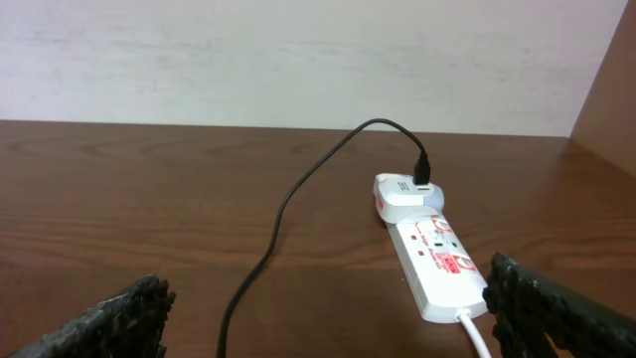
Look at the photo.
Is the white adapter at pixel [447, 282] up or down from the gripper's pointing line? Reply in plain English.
Go down.

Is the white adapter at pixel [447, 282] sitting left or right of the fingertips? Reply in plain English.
Looks like right.

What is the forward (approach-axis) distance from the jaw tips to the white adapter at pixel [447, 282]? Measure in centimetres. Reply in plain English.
14.4 centimeters.

